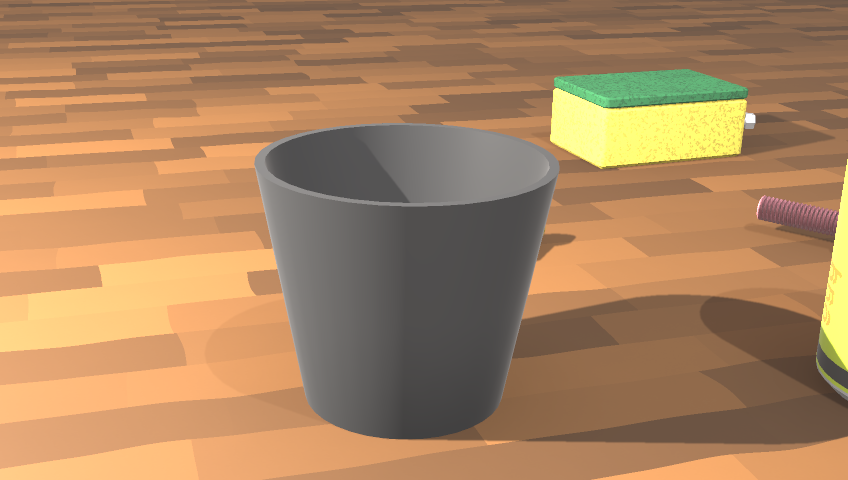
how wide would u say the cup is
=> That'd be about 0.074 metres.
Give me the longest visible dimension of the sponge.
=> Looks like 0.111 metres.
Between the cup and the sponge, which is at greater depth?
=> The sponge is the more distant one.
